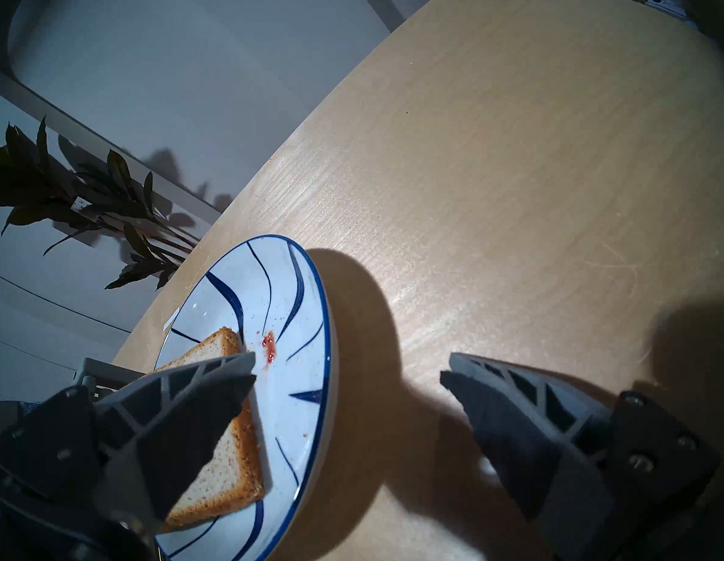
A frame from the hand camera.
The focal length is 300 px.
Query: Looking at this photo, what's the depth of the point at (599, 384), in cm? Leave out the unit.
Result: 8.7
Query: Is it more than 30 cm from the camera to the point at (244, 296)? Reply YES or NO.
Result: NO
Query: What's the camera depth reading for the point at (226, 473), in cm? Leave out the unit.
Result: 14.0
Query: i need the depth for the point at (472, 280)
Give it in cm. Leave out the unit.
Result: 13.1
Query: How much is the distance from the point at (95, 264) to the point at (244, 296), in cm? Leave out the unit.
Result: 207.1
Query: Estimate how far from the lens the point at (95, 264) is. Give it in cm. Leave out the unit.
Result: 157.7
